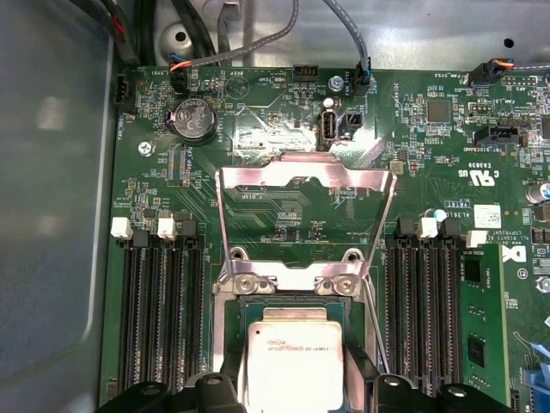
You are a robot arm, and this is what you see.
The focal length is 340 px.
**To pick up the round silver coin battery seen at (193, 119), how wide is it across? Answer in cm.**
2.2 cm.

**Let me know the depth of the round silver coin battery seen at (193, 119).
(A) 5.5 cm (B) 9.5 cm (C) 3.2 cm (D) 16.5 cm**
D

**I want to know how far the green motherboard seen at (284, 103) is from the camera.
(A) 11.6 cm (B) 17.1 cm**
B

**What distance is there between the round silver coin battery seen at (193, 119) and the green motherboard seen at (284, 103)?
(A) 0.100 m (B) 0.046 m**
B

